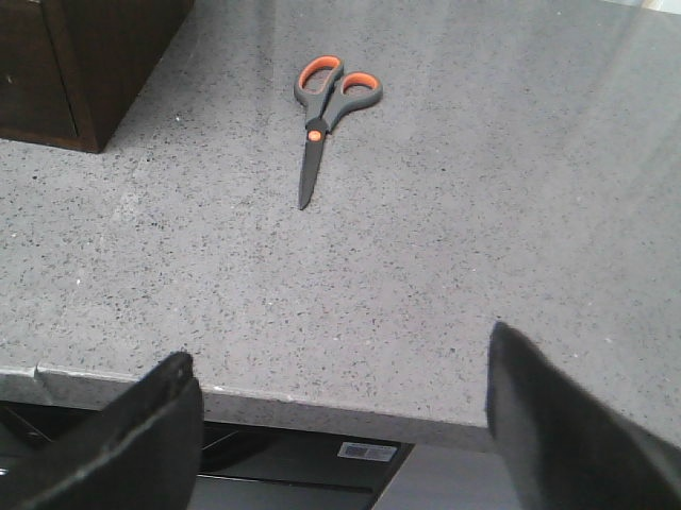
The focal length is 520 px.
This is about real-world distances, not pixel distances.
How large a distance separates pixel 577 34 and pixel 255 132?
437 mm

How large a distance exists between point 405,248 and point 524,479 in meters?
0.28

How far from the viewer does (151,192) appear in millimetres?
372

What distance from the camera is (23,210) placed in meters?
0.35

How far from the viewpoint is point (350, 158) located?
1.404 ft

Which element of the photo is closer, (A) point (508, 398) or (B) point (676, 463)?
(B) point (676, 463)

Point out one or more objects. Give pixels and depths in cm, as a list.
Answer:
- scissors [325,109]: 45.8 cm

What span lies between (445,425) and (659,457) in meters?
0.24

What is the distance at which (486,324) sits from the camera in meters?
0.34

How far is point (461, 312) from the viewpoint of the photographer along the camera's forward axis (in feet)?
1.12

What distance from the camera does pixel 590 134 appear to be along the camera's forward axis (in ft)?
1.63

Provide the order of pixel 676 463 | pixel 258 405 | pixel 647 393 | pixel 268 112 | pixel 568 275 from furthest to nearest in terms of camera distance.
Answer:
pixel 268 112 → pixel 568 275 → pixel 647 393 → pixel 258 405 → pixel 676 463

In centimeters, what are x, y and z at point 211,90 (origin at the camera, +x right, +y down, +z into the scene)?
(-11.0, -13.3, 46.0)

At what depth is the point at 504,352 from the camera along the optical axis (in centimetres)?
10.6

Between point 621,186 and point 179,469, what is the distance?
45.3 cm

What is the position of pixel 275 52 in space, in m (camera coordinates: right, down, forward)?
(-0.061, -0.186, 0.515)

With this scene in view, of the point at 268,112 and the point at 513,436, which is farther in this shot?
the point at 268,112

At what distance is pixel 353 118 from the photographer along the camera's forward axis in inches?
18.29
